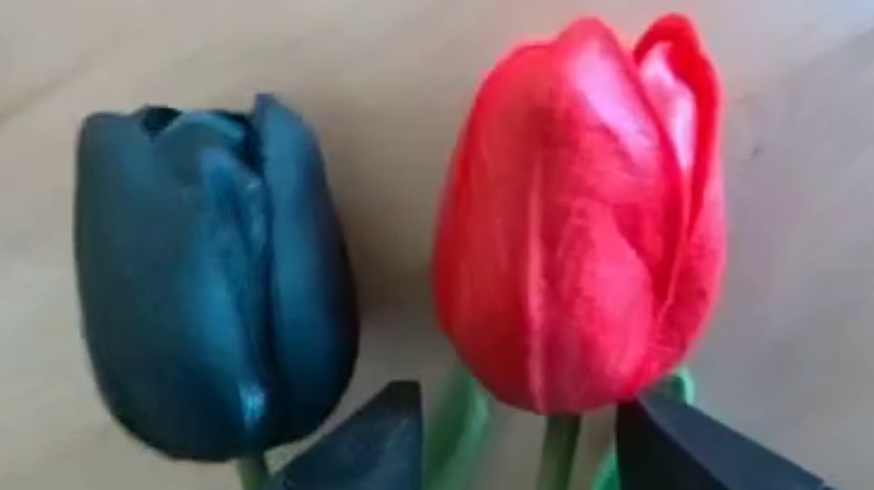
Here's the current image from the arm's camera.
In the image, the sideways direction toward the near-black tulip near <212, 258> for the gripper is left.
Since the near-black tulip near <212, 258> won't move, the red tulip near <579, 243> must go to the left in the image to meet it.
